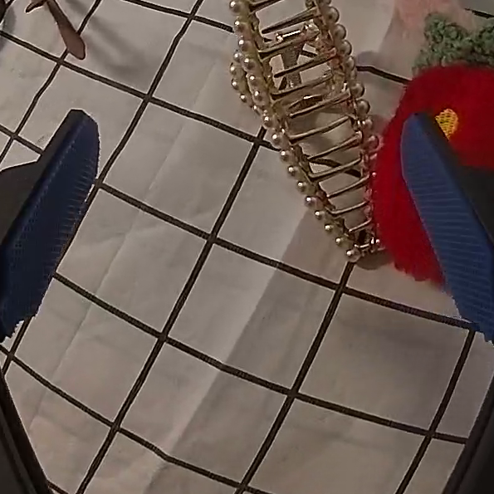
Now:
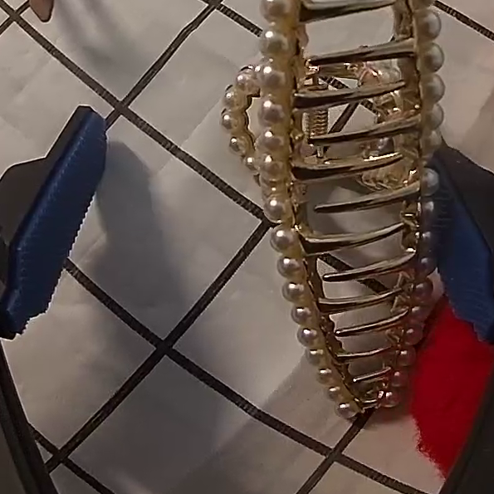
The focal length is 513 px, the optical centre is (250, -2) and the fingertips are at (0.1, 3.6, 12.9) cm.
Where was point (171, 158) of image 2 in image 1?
[187, 119]
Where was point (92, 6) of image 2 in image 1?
[111, 39]
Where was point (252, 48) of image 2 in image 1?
[223, 36]
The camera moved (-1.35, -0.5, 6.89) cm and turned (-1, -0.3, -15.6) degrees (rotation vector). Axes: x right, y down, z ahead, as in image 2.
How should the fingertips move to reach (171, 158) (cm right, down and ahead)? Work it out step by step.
Match in image 1: (187, 119)
Lens distortion: small
Corrected for the turn = (187, 119) rotated by (1, 0.3, 15.6) degrees = (161, 89)
Shift in y = 89 - 158 = -69 px
Pixels from centre = 89 - (-2) = 91 px
Depth = (focal length * move down - pixels from centre * move ahead) / shift = (513 * (-0.5) - 91 * 6.89) / (-69) = (-256.5 - 626.99) / (-69) = -883.49 / (-69) = 12.8 cm
Right of the camera: about -2.0 cm
Down from the camera: about 4.2 cm
From the fingertips = (right, down, depth) - fingertips = (-2.0, 4.2, 12.8) - (0.1, 3.6, 12.9) = (-2.1, 0.6, -0.1) cm
Would the fingertips close on that exact spot? maybe
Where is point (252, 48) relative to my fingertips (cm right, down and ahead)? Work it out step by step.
Match in image 1: (223, 36)
Lens distortion: small
Corrected for the turn = (223, 36) rotated by (1, 0.3, 15.6) degrees = (218, 19)
Shift in x = 218 - 252 = -34 px
Pixels from centre = 218 - 250 = -32 px
Depth = (focal length * move right - pixels from centre * move ahead) / shift = (513 * (-1.35) - (-32) * 6.89) / (-34) = (-692.55 - (-220.48)) / (-34) = -472.07 / (-34) = 13.9 cm
Right of the camera = (x - centre x) * depth / focal length = (252 - 250) * 13.9 / 513 = 0.1 cm
Down from the camera = (y - centre y) * depth / focal length = (48 - (-2)) * 13.9 / 513 = 1.4 cm
From the fingertips = (right, down, depth) - fingertips = (0.1, 1.4, 13.9) - (0.1, 3.6, 12.9) = (0.0, -2.2, 1.0) cm
Would the fingertips close on that exact spot? no
